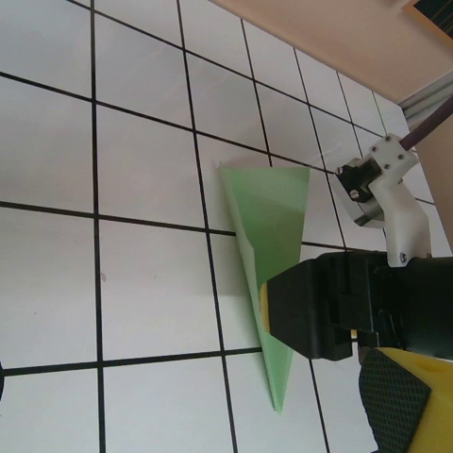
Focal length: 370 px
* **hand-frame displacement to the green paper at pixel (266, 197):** right: 3.5 inches, then down: 2.6 inches, then forward: 11.1 inches
